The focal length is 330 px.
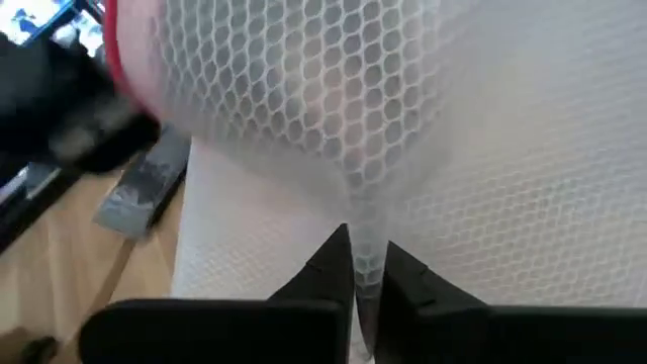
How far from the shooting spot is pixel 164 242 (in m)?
0.28

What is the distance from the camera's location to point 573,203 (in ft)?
0.44

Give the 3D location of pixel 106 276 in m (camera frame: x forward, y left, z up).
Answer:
(0.288, 0.195, -0.081)

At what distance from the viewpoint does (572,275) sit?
0.433ft

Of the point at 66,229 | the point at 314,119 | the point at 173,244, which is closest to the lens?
the point at 314,119

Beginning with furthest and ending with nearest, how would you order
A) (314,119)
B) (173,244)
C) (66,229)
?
(66,229) > (173,244) > (314,119)

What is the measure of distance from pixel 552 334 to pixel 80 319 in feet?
1.13

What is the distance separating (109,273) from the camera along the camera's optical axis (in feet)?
0.94

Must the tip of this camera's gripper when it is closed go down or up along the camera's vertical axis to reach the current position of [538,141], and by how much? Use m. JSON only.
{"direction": "up", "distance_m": 0.038}

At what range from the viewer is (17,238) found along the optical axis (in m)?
0.41

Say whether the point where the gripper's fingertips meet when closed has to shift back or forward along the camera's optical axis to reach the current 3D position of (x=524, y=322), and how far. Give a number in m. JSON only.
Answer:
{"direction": "back", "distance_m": 0.075}

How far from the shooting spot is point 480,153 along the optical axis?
13.3 centimetres

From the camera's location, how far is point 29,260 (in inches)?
14.42

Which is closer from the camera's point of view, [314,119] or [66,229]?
[314,119]

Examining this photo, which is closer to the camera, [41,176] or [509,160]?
[509,160]

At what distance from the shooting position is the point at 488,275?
13.3 centimetres

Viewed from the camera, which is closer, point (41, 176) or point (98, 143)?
point (98, 143)

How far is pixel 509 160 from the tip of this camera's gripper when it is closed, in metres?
0.08

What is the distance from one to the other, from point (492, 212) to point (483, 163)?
21mm

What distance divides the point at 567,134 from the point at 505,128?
1.05 inches

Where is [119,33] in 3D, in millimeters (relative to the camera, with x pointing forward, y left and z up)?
(100, 64, 47)

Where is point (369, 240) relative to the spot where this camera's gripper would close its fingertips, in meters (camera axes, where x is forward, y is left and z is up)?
(-0.018, -0.002, 0.004)

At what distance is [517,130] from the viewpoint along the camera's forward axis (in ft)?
0.44

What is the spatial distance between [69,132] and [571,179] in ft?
0.66

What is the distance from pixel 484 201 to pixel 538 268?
0.04m

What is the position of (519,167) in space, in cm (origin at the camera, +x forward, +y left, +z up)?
(13.4, -8.0, 0.7)

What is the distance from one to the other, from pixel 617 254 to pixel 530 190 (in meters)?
0.04
